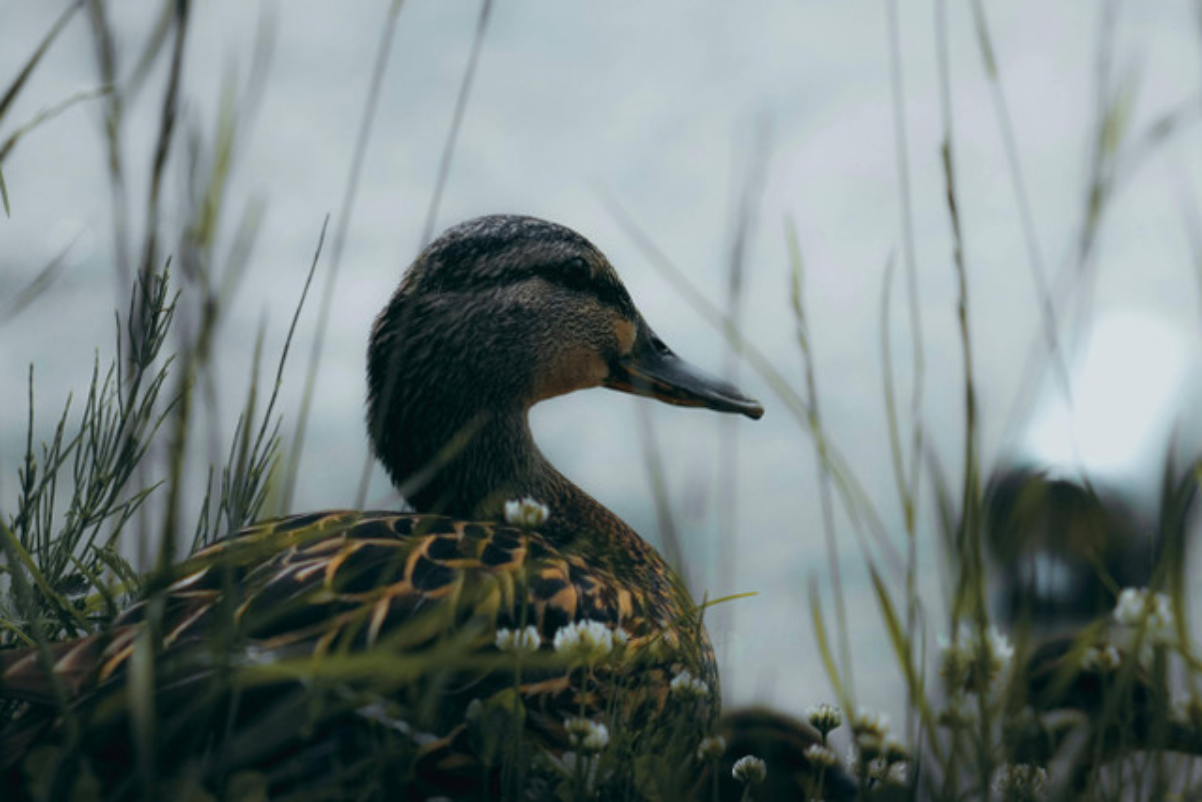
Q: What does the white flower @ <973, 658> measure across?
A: roughly 2.2 cm
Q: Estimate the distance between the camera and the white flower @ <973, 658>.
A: roughly 45.2 cm
